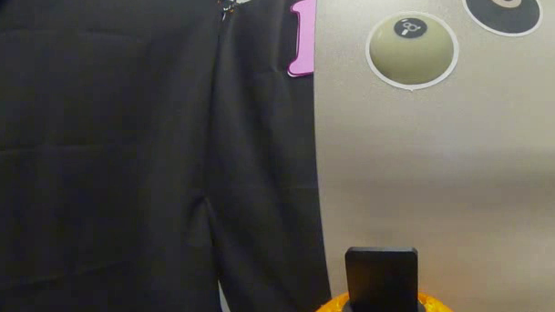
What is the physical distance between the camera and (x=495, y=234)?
0.355ft

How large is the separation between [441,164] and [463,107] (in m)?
0.034

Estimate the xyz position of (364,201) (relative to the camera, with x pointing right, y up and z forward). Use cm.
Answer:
(4.3, -2.6, 13.9)

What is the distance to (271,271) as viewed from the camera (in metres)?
0.397

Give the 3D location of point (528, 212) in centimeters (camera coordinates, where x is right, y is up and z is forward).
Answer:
(11.9, -3.1, 10.0)

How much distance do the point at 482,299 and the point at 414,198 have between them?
0.078 metres

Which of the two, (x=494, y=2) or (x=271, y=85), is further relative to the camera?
(x=271, y=85)

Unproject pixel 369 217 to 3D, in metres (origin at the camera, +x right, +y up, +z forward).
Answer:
(0.045, -0.036, 0.138)

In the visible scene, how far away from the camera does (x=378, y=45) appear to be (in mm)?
138

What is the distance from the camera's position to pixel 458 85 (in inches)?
4.68

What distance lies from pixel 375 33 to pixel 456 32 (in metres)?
0.043

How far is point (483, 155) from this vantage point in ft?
0.370

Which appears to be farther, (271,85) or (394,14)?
(271,85)

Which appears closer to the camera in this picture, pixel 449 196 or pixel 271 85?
pixel 449 196

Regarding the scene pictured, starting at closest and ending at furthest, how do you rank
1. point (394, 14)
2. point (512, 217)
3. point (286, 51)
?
point (512, 217) < point (394, 14) < point (286, 51)

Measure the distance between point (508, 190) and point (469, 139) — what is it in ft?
0.117

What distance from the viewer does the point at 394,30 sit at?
0.134 meters

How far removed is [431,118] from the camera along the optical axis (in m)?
0.125

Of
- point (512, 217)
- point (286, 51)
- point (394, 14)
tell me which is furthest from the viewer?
point (286, 51)

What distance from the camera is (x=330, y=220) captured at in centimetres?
14.7

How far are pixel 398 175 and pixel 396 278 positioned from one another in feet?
0.188

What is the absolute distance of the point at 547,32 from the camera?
9.4 centimetres

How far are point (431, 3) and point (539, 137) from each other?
103mm
